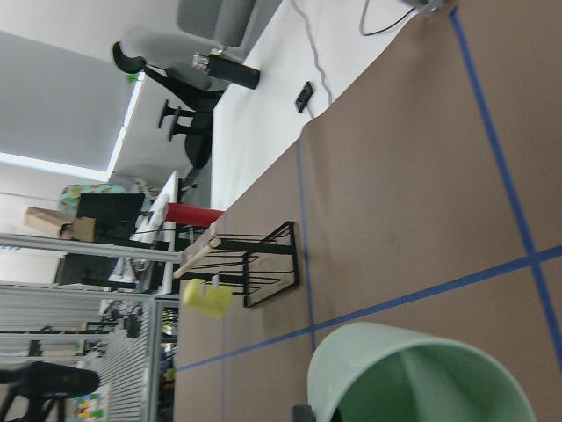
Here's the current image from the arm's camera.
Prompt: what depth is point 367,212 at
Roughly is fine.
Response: I'd estimate 25 inches.

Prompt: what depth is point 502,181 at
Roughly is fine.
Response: I'd estimate 18 inches.

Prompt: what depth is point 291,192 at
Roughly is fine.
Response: I'd estimate 34 inches.

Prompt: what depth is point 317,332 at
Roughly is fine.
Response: I'd estimate 28 inches.

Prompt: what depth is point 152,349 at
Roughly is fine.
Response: I'd estimate 75 inches.

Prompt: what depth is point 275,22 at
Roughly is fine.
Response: I'd estimate 54 inches.

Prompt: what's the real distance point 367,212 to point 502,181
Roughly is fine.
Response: Around 9 inches.

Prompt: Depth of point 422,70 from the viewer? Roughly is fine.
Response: 23 inches, roughly.

